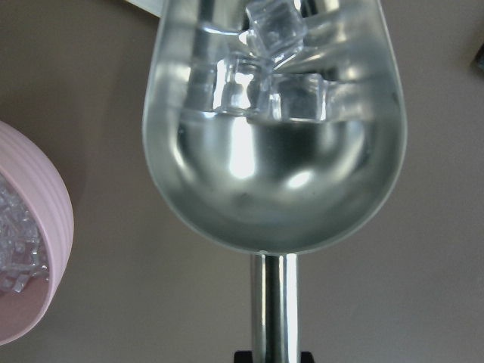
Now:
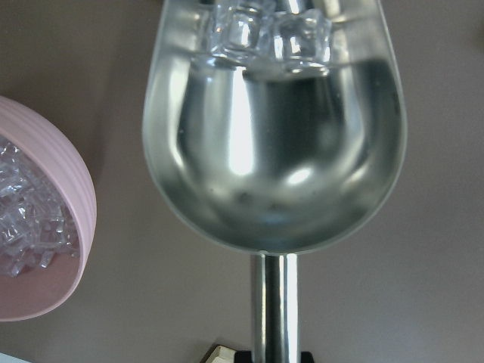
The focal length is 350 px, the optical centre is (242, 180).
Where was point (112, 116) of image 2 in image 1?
[95, 136]
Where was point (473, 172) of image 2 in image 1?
[465, 198]
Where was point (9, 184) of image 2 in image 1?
out of view
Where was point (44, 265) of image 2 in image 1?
[18, 290]
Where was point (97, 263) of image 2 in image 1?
[77, 290]
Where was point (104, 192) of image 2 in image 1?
[86, 215]
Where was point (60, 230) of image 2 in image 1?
[35, 251]
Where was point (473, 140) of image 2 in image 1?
[463, 164]
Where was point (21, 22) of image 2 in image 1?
[9, 43]
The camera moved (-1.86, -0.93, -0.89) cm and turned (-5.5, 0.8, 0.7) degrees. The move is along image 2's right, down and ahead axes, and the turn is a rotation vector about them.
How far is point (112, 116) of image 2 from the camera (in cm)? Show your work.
Match in image 1: (95, 136)
Lens distortion: small
With the camera's turn undone = (95, 136) rotated by (5.5, -0.8, -0.7) degrees = (86, 103)
Shift in x = 86 - 112 = -26 px
Pixels from centre = 86 - 242 = -156 px
Depth = (focal length * move right - pixels from centre * move ahead) / shift = (350 * (-1.86) - (-156) * (-0.89)) / (-26) = (-651 - 138.84) / (-26) = -789.84 / (-26) = 30.4 cm
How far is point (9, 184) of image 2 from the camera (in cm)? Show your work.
Match in image 1: out of view, so can't triangulate
Depth by eye ≈ 27.8 cm
